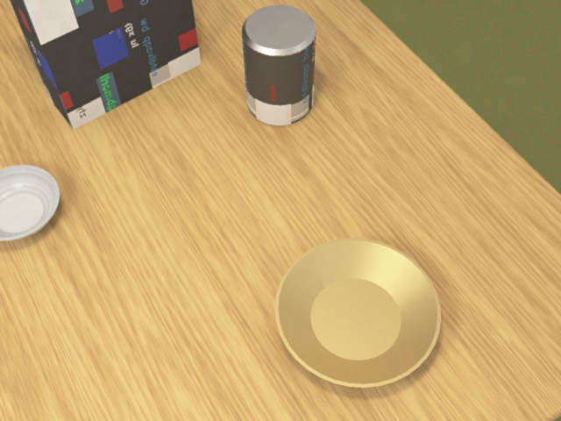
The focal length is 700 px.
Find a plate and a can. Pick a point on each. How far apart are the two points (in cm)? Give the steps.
Plate: pixel (358, 312), depth ≈ 63.3 cm
Can: pixel (279, 64), depth ≈ 68.7 cm
Gap across the image ≈ 24.6 cm
Depth gap = 68.7 - 63.3 = 5.4 cm
Total distance = √(gap across the image² + depth gap²) = √(24.6² + 5.4²) = 25.2 cm
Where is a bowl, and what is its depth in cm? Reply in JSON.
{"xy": [25, 201], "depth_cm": 70.7}
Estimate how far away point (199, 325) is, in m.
0.632
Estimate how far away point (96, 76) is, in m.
0.735
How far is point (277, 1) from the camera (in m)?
0.885
